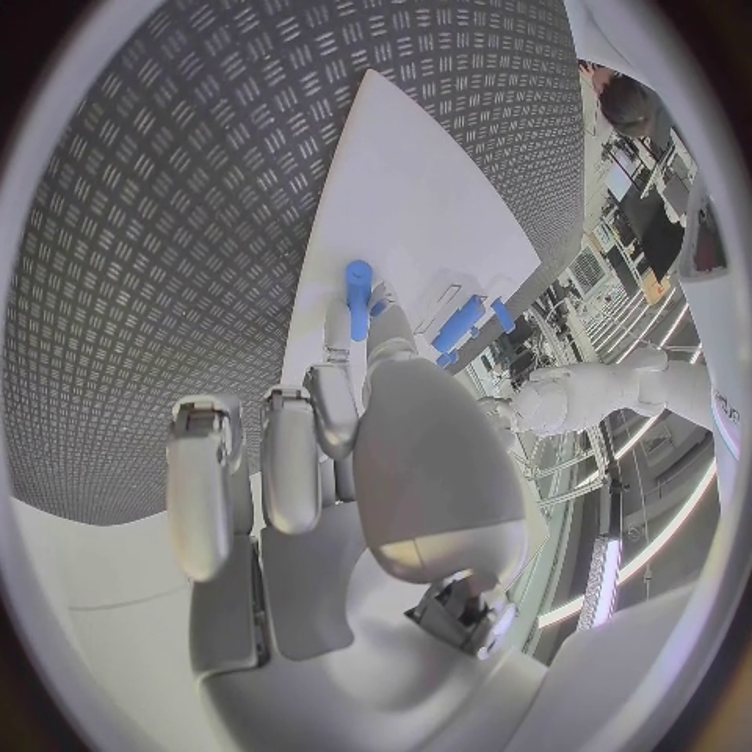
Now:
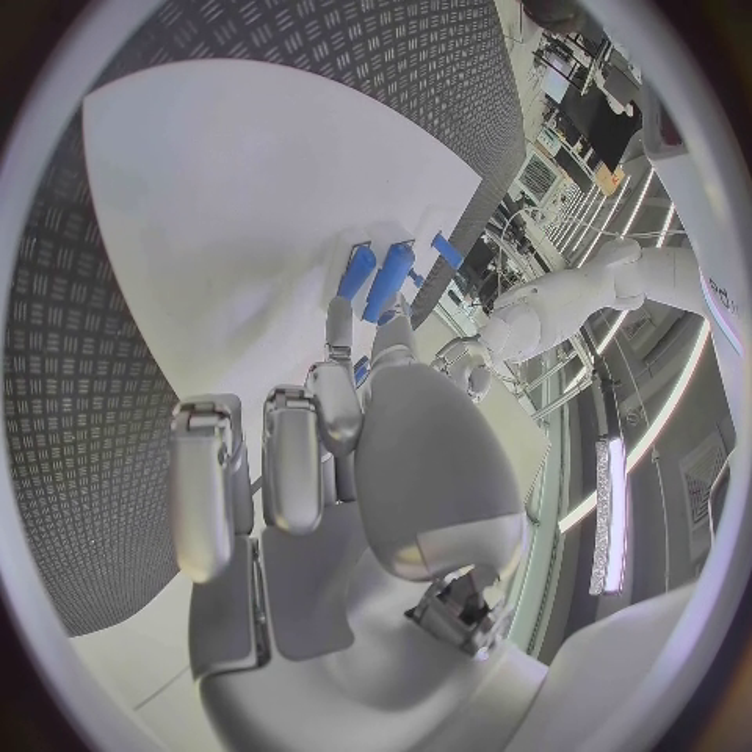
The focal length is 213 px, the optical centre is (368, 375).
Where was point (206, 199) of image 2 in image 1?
[391, 203]
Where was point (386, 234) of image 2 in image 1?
[469, 284]
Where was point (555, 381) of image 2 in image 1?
[566, 475]
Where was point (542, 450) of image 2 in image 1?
[540, 538]
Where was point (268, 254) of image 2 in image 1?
[401, 262]
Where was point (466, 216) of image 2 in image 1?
[521, 290]
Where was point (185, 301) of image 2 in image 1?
[341, 263]
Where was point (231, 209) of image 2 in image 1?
[399, 219]
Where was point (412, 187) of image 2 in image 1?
[494, 255]
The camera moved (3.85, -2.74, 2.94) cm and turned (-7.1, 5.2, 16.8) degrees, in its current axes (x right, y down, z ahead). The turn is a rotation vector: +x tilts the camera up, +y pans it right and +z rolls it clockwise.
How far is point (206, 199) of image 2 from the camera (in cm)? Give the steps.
Match in image 1: (391, 203)
Lens distortion: too large to triangulate
Estimated depth ≈ 5.1 cm
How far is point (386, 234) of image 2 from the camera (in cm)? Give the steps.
Match in image 1: (469, 284)
Lens distortion: too large to triangulate
Estimated depth ≈ 14.5 cm
